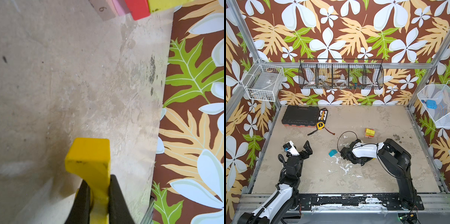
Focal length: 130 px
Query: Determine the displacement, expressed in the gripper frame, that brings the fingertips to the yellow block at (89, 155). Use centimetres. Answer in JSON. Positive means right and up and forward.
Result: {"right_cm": -0.4, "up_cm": 2.9, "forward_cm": -0.2}
